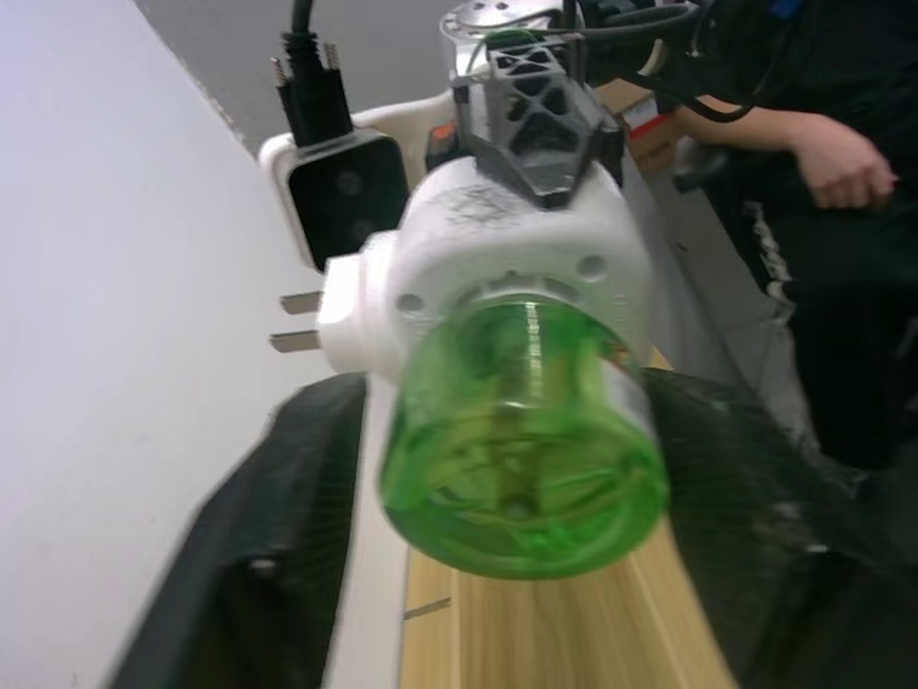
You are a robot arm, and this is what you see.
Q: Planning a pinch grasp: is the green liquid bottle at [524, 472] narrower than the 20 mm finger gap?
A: No.
